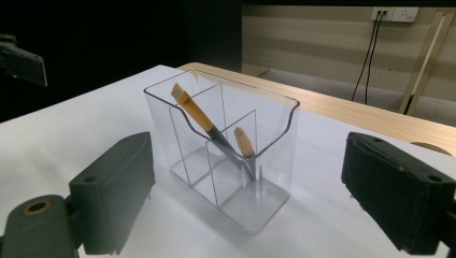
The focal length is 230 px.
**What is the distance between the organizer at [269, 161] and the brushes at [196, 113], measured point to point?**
6.0 cm

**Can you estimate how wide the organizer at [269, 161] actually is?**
12.8 cm

